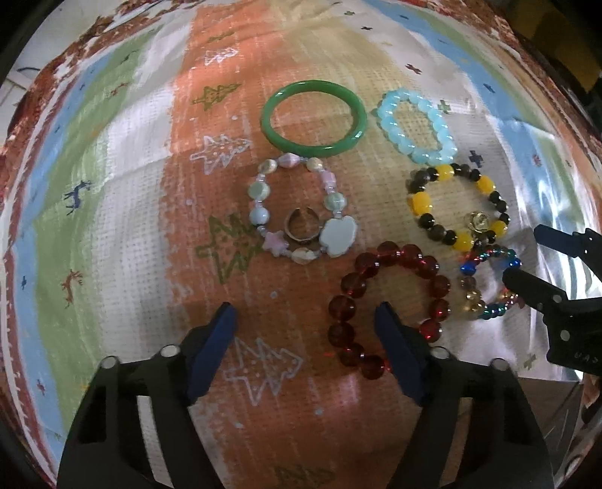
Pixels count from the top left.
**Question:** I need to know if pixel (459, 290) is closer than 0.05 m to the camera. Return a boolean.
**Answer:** False

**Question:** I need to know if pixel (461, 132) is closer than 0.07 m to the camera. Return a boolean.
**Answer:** False

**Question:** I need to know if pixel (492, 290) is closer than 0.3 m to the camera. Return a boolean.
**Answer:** True

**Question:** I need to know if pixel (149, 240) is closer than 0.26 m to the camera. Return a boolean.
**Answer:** True

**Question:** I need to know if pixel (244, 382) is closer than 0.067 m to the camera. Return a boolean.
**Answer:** False

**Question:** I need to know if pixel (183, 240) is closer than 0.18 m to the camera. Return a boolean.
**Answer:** True

